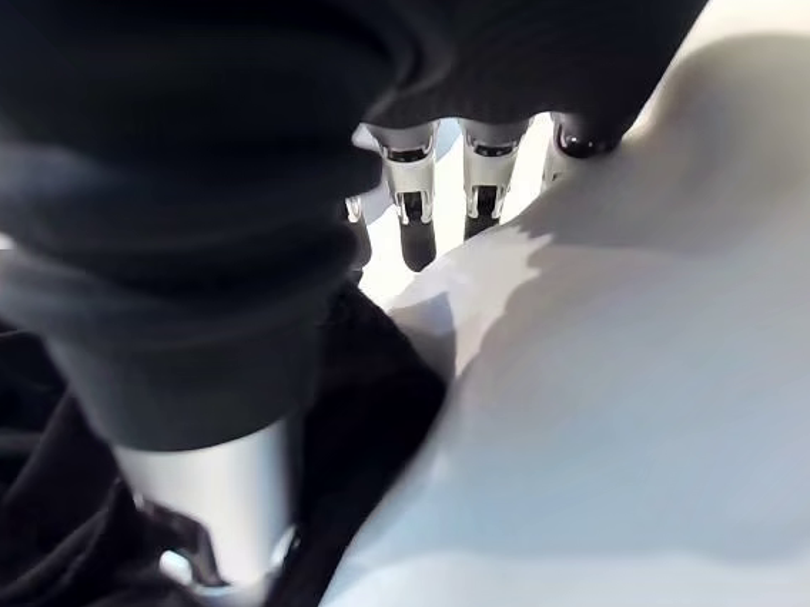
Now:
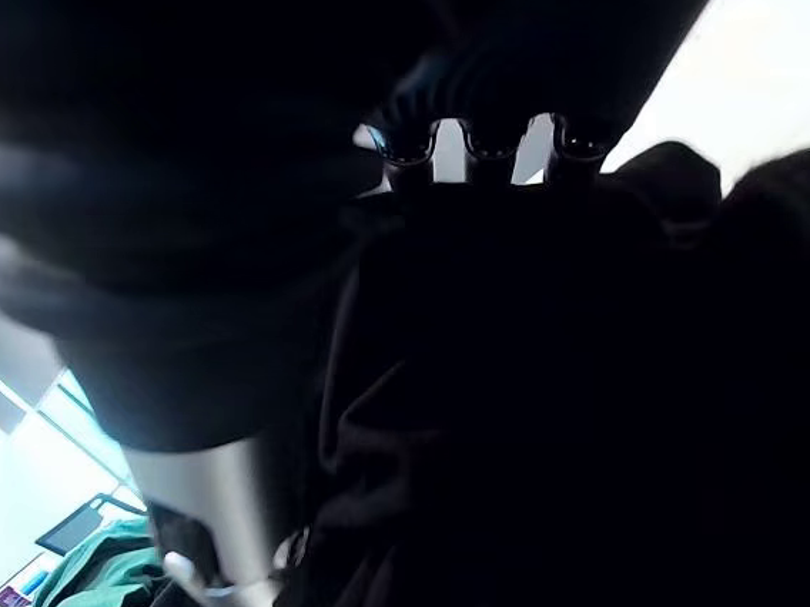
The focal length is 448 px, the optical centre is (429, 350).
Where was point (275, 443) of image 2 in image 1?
on the gripper
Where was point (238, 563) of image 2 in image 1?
moved
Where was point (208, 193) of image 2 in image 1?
on the gripper
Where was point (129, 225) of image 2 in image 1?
on the gripper
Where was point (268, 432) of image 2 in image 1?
on the gripper
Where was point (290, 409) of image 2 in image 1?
on the gripper
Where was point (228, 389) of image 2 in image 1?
on the gripper
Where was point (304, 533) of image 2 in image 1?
on the gripper
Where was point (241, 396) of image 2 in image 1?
on the gripper
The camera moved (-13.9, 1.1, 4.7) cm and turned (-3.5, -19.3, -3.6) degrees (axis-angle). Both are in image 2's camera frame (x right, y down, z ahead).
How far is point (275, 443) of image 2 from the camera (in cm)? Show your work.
Match in image 1: it moves with the camera, so can't triangulate
Estimated depth ~ 7.6 cm
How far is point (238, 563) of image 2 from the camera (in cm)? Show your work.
Match in image 1: it moved, so can't triangulate
Estimated depth ~ 8.3 cm
